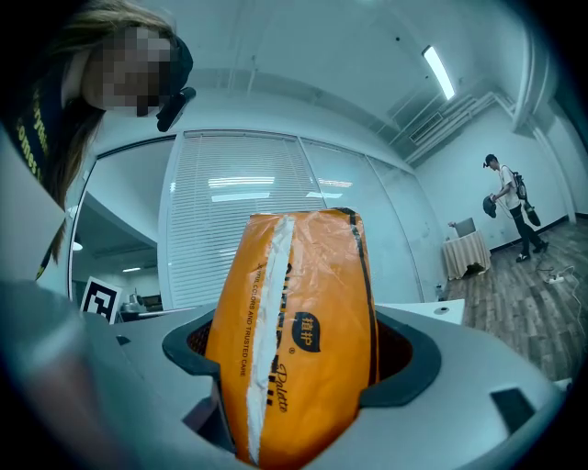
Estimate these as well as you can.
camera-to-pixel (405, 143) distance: 2.4 m
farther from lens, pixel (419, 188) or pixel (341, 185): pixel (419, 188)
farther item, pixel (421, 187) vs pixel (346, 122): pixel (421, 187)
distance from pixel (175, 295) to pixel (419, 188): 4.2 m
